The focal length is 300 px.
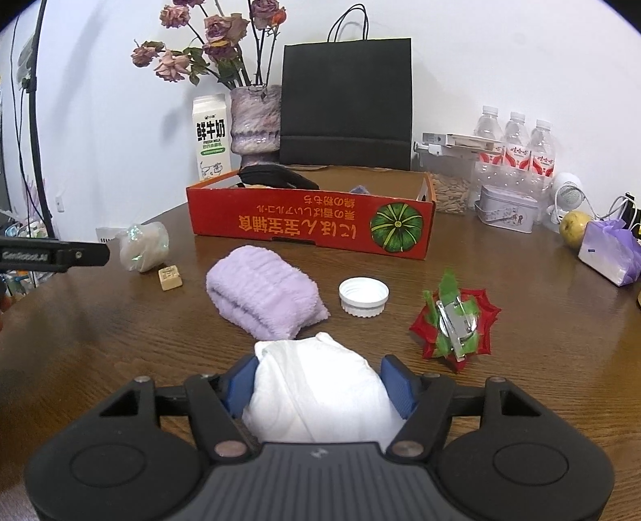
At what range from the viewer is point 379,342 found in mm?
210

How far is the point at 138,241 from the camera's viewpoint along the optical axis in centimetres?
28.4

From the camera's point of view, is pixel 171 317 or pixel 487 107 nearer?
pixel 171 317

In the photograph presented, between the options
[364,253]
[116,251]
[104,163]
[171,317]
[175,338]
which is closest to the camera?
[175,338]

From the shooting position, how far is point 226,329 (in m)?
0.222

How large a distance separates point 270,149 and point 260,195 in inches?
10.40

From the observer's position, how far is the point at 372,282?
254 millimetres

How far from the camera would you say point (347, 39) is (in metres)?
0.526

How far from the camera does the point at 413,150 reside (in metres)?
0.505

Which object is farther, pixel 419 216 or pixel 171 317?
pixel 419 216

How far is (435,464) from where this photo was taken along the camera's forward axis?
0.047 m

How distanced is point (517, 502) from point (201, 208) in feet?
1.393

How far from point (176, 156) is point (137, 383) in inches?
34.13

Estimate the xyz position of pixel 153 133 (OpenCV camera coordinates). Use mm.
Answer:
(-509, -405, 769)

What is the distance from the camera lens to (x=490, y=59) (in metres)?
0.448

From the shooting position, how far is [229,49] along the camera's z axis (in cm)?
43.6

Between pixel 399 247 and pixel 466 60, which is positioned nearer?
pixel 399 247

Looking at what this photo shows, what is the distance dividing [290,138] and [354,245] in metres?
0.318

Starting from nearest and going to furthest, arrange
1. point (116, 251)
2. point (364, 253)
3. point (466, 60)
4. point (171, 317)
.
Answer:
point (171, 317) → point (364, 253) → point (116, 251) → point (466, 60)

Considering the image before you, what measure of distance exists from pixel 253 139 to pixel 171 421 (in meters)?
0.545

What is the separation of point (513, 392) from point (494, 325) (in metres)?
0.177

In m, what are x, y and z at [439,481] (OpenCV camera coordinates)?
(0.022, 0.040, 0.041)

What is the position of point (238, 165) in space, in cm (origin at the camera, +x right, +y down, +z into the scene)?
(-18.4, -21.9, 64.2)
